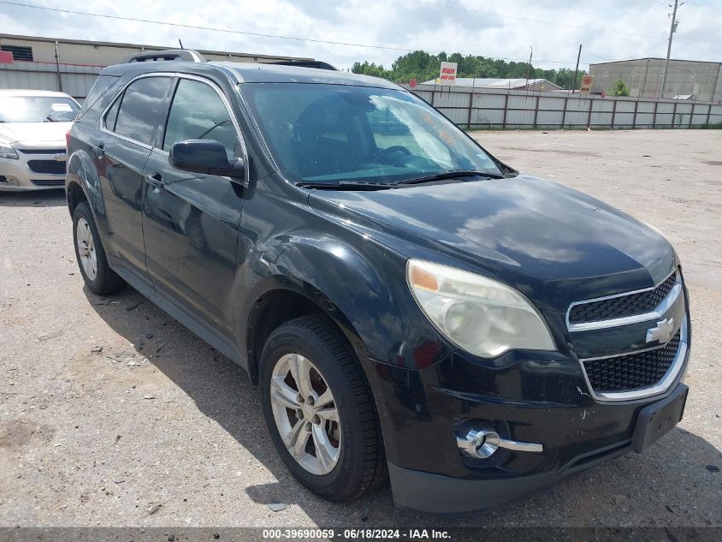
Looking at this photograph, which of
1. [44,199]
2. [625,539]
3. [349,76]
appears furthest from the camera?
[44,199]

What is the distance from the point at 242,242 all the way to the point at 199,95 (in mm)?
1162

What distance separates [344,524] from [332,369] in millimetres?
695

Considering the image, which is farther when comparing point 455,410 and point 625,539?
point 625,539

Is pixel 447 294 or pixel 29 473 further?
pixel 29 473

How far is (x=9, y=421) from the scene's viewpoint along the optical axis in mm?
3245

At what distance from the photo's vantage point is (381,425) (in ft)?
7.38

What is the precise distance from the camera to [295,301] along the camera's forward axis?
108 inches

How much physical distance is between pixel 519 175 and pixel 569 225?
102cm

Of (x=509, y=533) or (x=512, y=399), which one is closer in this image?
(x=512, y=399)

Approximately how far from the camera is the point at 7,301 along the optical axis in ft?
16.3

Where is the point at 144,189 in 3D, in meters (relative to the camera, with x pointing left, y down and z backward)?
(1.30, -0.49, -3.69)

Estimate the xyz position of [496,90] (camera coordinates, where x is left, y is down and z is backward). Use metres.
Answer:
(-9.02, -12.00, -40.69)

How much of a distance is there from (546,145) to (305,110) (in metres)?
23.2

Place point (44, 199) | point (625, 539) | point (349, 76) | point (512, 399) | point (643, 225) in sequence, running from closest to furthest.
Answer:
point (512, 399), point (625, 539), point (643, 225), point (349, 76), point (44, 199)

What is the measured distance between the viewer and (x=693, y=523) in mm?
2599

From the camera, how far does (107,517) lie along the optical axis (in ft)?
8.37

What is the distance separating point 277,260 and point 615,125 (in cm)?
4506

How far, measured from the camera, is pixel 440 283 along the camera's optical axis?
219cm

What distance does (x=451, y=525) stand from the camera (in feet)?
8.40

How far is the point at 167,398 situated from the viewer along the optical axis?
3.54 m

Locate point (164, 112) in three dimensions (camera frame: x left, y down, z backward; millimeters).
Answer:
(1231, -992, -3835)

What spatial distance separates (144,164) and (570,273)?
2.66 m
